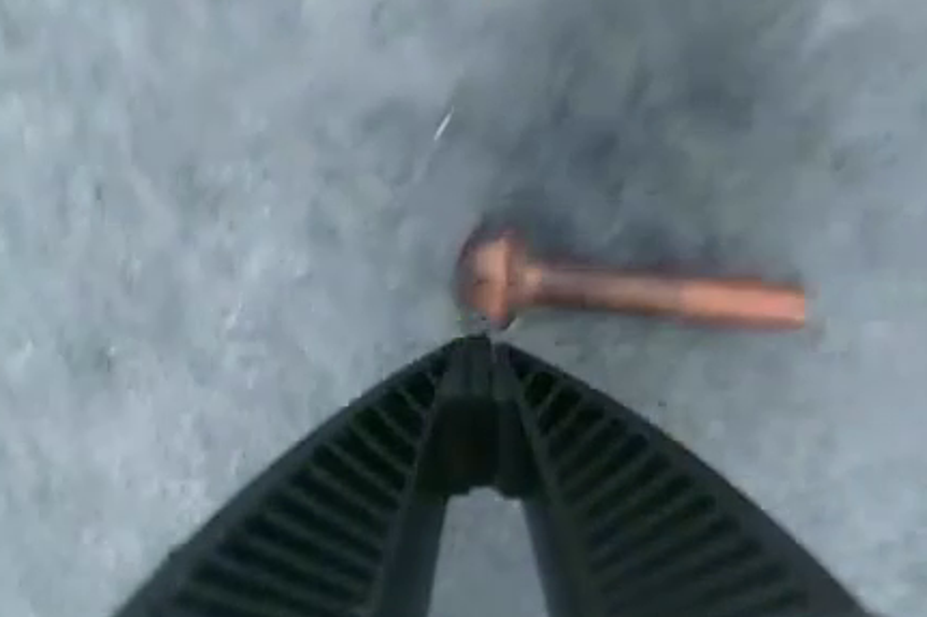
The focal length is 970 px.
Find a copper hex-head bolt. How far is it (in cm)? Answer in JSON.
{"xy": [500, 280], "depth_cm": 18.2}
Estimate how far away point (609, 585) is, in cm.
8.6
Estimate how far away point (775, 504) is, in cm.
21.3
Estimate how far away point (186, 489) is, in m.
0.186
